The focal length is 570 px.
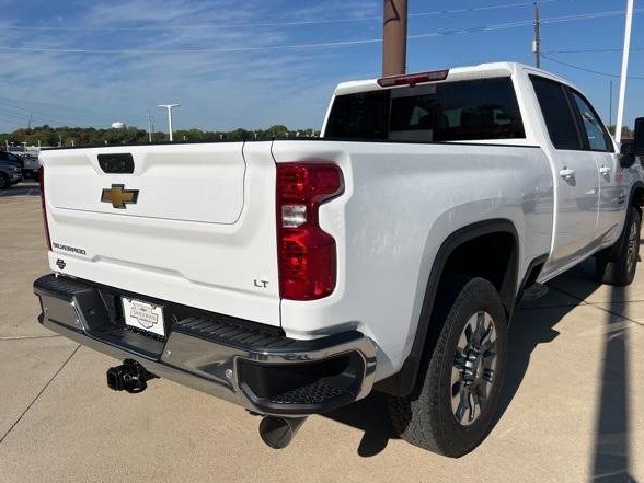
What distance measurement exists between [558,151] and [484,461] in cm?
204

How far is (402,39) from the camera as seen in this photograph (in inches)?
298

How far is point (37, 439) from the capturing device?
307 centimetres

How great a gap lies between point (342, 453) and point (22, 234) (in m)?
9.50

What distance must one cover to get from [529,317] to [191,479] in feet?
11.0

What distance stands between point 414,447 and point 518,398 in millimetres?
872

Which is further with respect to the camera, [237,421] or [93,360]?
[93,360]

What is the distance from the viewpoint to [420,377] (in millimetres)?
2488

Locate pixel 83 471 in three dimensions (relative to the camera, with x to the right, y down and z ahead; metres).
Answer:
(-1.16, 1.12, 2.77)

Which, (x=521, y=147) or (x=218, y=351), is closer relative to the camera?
(x=218, y=351)

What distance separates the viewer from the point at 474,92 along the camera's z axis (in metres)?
3.82

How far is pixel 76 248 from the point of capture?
292 cm

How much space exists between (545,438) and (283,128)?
3198mm

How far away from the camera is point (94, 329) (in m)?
2.73

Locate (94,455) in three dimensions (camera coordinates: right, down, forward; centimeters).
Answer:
(-116, 109, 291)

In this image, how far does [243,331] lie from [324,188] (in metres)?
0.62

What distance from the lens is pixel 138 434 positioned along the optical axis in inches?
122

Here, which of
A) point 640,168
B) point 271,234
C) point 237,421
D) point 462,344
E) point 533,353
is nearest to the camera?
point 271,234

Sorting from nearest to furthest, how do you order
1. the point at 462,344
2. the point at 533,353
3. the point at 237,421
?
the point at 462,344 < the point at 237,421 < the point at 533,353

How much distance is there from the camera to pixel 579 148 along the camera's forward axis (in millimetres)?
4150

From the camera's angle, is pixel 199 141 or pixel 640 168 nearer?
pixel 199 141

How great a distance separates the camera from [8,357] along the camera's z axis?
4.23m

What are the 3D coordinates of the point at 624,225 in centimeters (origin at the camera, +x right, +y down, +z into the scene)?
(296, -16, 547)
